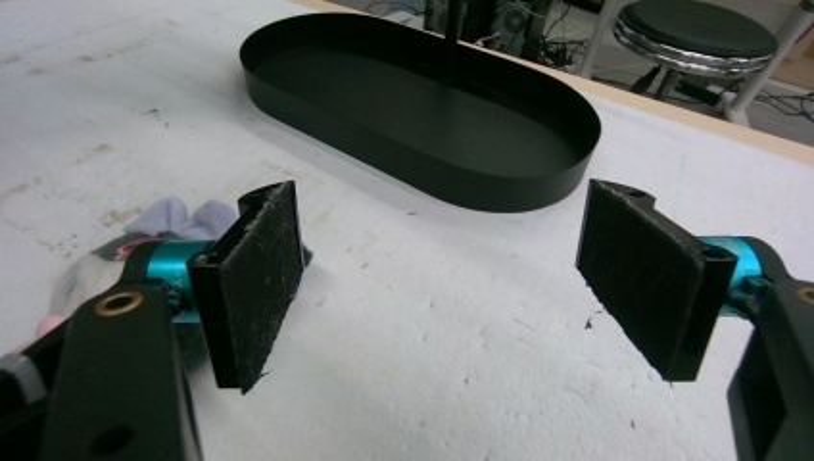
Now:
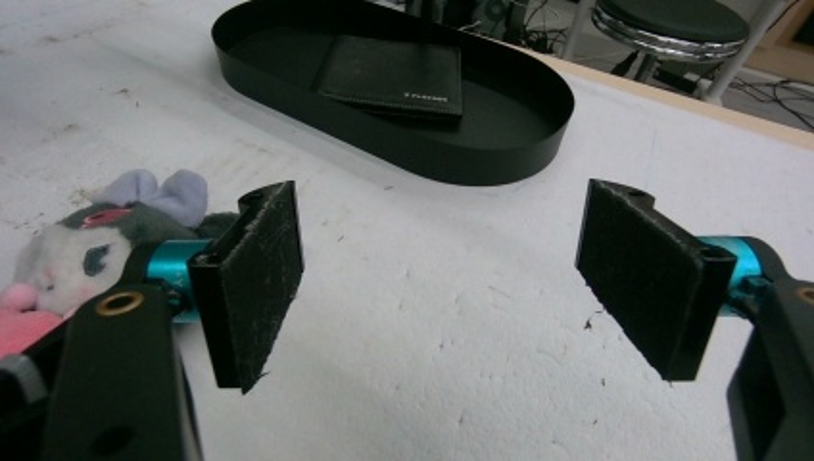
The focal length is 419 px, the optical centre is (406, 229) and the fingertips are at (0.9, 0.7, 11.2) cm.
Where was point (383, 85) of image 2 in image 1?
[404, 105]
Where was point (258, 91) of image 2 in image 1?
[282, 111]
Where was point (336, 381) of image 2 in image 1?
[360, 415]
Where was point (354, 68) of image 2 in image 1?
[376, 87]
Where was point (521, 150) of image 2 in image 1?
[547, 176]
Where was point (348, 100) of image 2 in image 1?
[370, 121]
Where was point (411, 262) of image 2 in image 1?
[436, 291]
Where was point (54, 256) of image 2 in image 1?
[90, 288]
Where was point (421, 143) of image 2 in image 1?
[444, 165]
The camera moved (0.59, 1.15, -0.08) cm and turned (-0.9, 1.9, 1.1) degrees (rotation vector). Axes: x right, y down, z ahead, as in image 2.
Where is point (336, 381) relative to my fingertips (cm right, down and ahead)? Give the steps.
Match in image 1: (360, 415)
Lens distortion: small
Corrected for the turn = (360, 415) rotated by (0.9, -1.9, -1.1) degrees = (350, 409)
Disparity in y = 409 - 381 = 28 px
Pixels from centre = 409 - 229 = 180 px
Depth = (focal length · move down - pixels from centre · move ahead) / disparity = (419 · 1.15 - 180 · (-0.08)) / 28 = (481.85 - (-14.4)) / 28 = 496.25 / 28 = 17.7 cm
Right of the camera = (x - centre x) · depth / focal length = (336 - 406) · 17.7 / 419 = -3.0 cm
Down from the camera = (y - centre y) · depth / focal length = (381 - 229) · 17.7 / 419 = 6.4 cm
From the fingertips = (right, down, depth) - fingertips = (-3.0, 6.4, 17.7) - (0.9, 0.7, 11.2) = (-3.9, 5.7, 6.5) cm
Would the fingertips close on that exact spot? no
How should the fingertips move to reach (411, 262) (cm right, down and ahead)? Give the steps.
Match in image 1: (436, 291)
Lens distortion: small
Corrected for the turn = (436, 291) rotated by (0.9, -1.9, -1.1) degrees = (423, 284)
Disparity in y = 284 - 262 = 22 px
Pixels from centre = 284 - 229 = 55 px
Depth = (focal length · move down - pixels from centre · move ahead) / disparity = (419 · 1.15 - 55 · (-0.08)) / 22 = (481.85 - (-4.4)) / 22 = 486.25 / 22 = 22.1 cm
Right of the camera = (x - centre x) · depth / focal length = (411 - 406) · 22.1 / 419 = 0.3 cm
Down from the camera = (y - centre y) · depth / focal length = (262 - 229) · 22.1 / 419 = 1.7 cm
From the fingertips = (right, down, depth) - fingertips = (0.3, 1.7, 22.1) - (0.9, 0.7, 11.2) = (-0.6, 1.0, 10.9) cm
Would the fingertips close on that exact spot? no
